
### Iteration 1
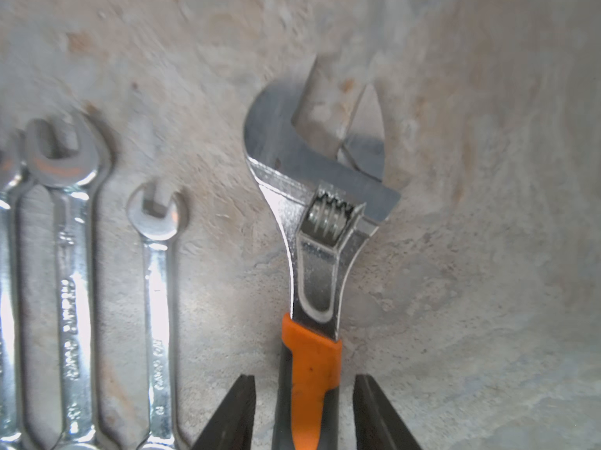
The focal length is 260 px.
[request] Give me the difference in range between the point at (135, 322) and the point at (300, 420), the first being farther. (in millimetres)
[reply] 22 mm.
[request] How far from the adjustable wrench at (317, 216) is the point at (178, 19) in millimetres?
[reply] 78 mm.

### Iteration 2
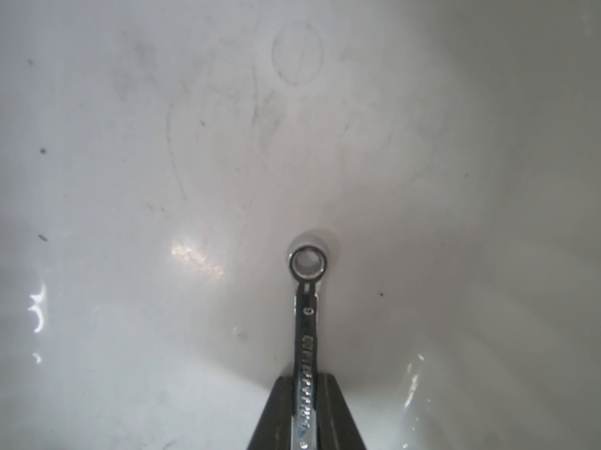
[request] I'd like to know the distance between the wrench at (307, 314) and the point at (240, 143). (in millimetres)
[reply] 52 mm.
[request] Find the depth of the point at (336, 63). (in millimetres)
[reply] 65 mm.
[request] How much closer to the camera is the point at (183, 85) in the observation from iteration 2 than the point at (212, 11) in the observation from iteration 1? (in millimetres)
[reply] 24 mm.
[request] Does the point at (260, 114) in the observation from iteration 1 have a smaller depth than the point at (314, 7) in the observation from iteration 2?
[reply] No.
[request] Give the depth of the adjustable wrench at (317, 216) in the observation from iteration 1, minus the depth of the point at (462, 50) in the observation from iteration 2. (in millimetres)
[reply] 32 mm.
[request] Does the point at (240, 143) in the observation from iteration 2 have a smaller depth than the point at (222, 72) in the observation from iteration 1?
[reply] Yes.
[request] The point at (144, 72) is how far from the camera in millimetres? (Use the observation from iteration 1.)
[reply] 95 mm.
